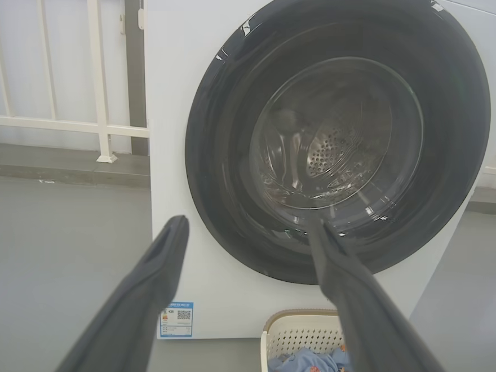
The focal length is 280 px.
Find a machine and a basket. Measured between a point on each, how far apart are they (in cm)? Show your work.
Machine: at (335, 85), depth: about 42.7 cm
Basket: at (297, 328), depth: about 55.9 cm
Gap in the image plane: about 45.3 cm
Depth gap = 55.9 - 42.7 = 13.2 cm
Distance = sqrt(gap in the image plane^2 + depth gap^2) = sqrt(45.3^2 + 13.2^2) = 47.2 cm
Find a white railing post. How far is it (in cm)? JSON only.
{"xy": [106, 156], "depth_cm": 113.2}
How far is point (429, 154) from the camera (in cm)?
45.3
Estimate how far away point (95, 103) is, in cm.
108.3
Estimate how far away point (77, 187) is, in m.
1.082
